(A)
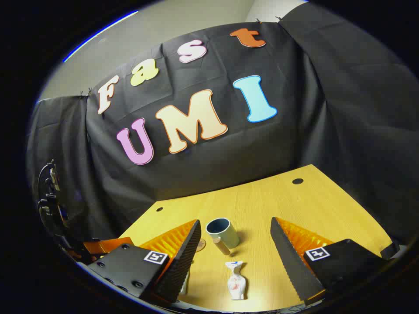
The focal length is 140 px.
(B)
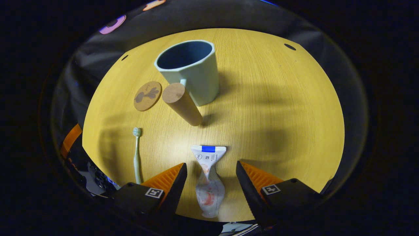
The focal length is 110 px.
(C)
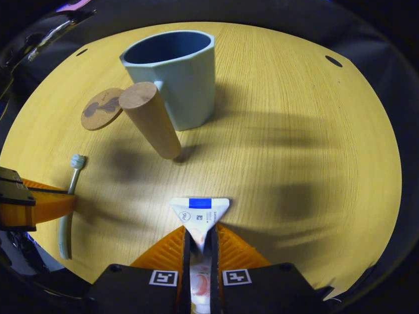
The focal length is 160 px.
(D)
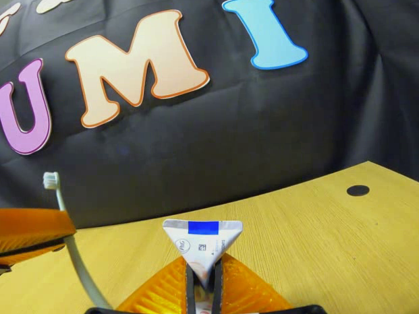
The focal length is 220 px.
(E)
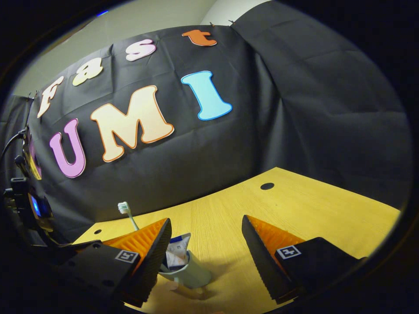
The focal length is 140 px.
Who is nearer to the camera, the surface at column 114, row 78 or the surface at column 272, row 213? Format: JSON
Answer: {"answer": "surface at column 272, row 213"}
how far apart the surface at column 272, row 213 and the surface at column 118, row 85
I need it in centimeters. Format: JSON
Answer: {"answer_cm": 80.4}
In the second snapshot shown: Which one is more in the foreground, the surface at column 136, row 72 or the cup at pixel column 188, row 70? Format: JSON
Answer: {"answer": "cup at pixel column 188, row 70"}
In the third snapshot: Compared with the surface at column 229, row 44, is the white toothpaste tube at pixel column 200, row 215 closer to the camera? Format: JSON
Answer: {"answer": true}
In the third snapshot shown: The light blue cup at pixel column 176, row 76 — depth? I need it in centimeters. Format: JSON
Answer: {"answer_cm": 8.5}
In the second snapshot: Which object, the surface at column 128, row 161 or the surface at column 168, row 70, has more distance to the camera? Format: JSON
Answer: {"answer": "surface at column 128, row 161"}
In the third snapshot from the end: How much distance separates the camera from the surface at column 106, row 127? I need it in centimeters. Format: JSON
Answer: {"answer_cm": 16.6}
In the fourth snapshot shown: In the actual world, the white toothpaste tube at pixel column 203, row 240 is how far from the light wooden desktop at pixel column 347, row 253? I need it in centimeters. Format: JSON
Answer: {"answer_cm": 22.2}
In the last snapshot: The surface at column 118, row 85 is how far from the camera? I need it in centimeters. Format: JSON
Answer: {"answer_cm": 45.6}
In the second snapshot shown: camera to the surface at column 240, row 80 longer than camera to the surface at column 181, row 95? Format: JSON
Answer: {"answer": true}
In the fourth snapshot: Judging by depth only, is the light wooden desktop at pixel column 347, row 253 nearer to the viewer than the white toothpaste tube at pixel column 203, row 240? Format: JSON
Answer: {"answer": false}
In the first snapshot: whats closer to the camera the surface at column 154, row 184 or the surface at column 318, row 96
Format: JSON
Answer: {"answer": "surface at column 318, row 96"}
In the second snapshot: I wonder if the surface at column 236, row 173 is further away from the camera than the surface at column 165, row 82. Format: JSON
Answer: {"answer": false}
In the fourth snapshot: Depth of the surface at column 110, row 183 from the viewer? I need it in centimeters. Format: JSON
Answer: {"answer_cm": 52.5}
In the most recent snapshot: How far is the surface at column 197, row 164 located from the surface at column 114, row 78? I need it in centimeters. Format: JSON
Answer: {"answer_cm": 61.9}
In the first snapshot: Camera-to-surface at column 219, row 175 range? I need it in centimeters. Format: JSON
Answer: {"answer_cm": 77.4}
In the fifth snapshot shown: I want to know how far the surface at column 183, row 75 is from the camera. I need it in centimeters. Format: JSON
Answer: {"answer_cm": 52.0}
